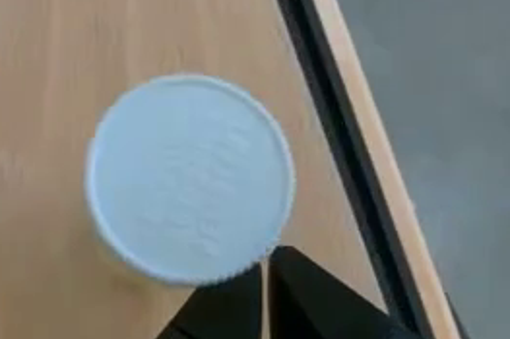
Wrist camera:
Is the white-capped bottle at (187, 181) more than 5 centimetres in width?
Nope.
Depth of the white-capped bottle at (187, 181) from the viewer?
About 7.7 centimetres from the camera.
